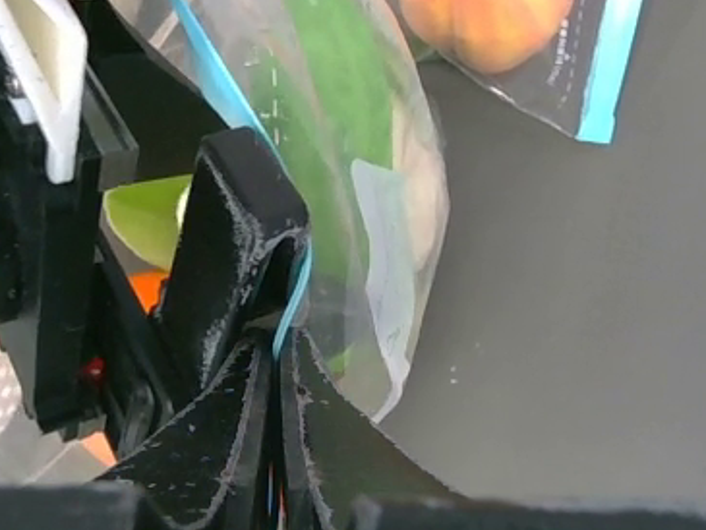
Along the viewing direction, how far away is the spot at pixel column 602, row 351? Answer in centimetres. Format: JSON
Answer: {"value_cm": 33.3}
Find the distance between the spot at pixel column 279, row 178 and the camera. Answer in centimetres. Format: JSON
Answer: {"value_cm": 12.4}
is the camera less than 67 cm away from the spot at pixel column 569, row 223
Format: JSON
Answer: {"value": true}
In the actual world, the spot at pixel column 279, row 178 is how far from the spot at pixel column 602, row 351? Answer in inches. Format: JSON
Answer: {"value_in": 9.7}
